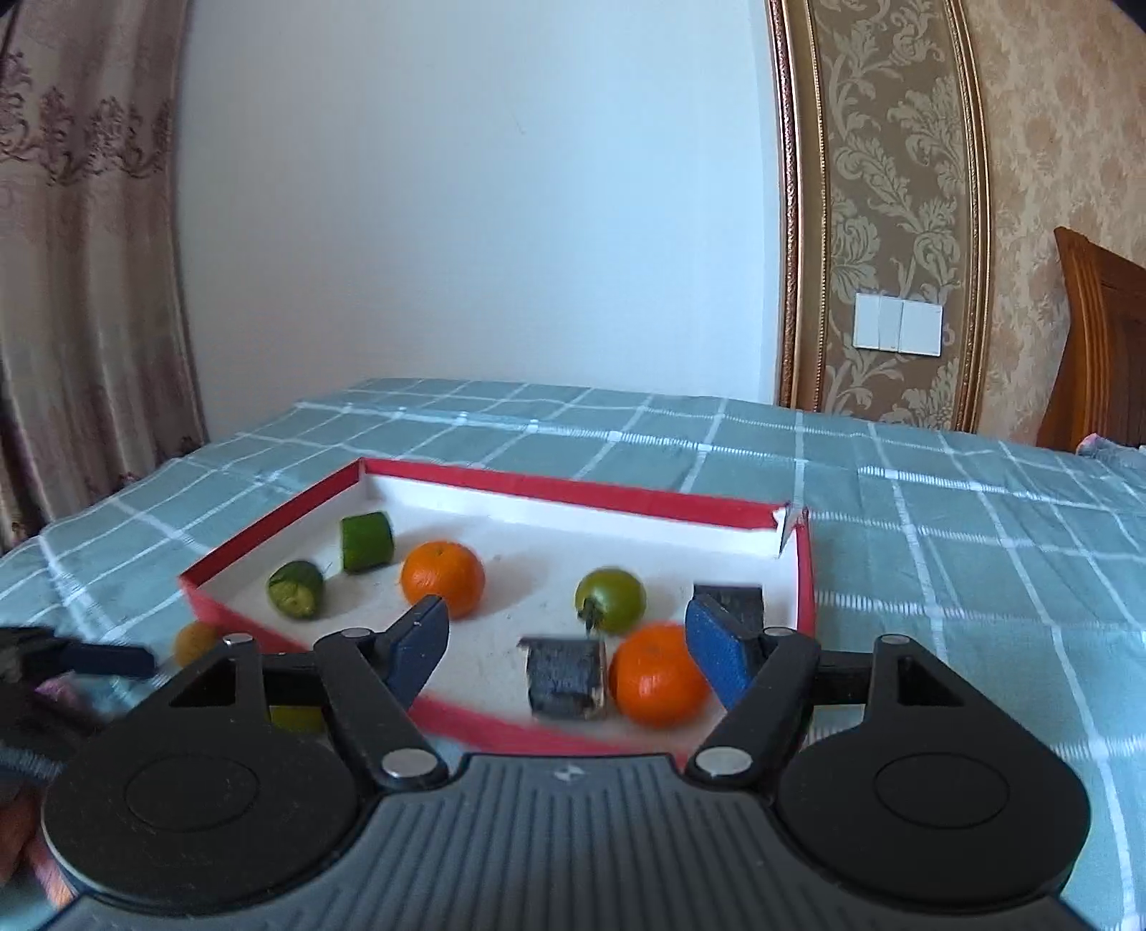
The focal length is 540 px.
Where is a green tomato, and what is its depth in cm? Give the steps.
Pixel: (610, 596)
Edges: (574, 600), (645, 600)
Size in pixels = 645 - 574 = 71 px
Real size ≈ 3.3 cm
Distance from the camera = focal length * real size / size in pixels = 540 * 3.3 / 71 = 25.1 cm
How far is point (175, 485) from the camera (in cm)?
44.2
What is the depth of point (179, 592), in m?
0.282
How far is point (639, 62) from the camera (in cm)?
68.8
